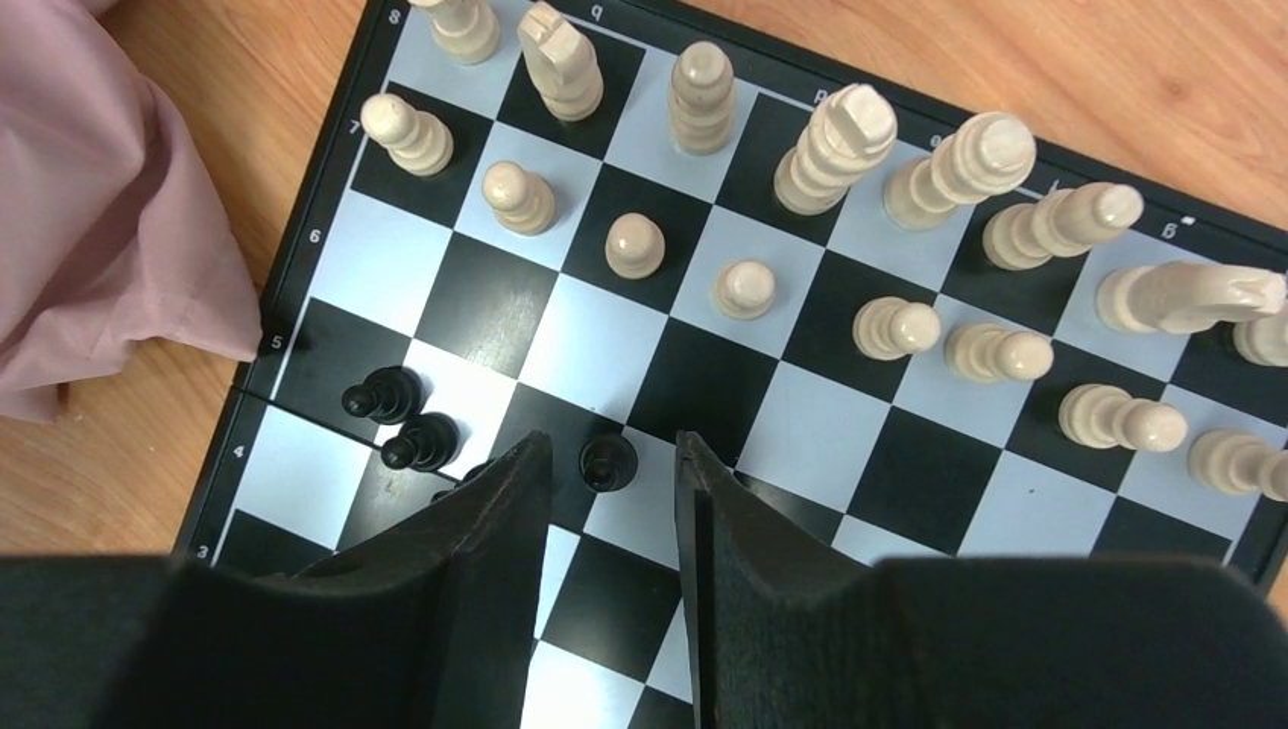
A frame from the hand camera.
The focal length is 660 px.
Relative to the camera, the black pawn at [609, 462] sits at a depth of 17 cm.
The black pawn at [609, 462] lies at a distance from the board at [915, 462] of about 8 cm.
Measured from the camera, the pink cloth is 17 cm away.
